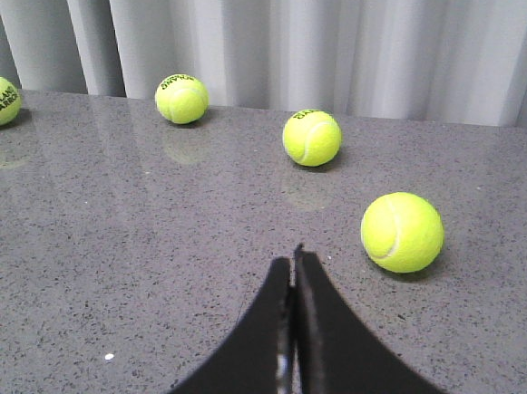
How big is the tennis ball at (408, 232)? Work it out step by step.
True span ≈ 6.6 cm
Endpoints: (361, 232), (444, 232)
Span in the image = 444 − 361 = 83 px
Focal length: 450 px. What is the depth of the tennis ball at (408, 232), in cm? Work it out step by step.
Distance from the camera = focal length × true span / span in the image = 450 × 6.6 / 83 = 35.8 cm
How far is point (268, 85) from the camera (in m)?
0.694
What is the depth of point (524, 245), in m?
0.417
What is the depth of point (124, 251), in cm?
40.0
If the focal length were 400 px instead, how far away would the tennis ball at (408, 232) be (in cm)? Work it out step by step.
Distance from the camera = focal length × true span / span in the image = 400 × 6.6 / 83 = 31.8 cm
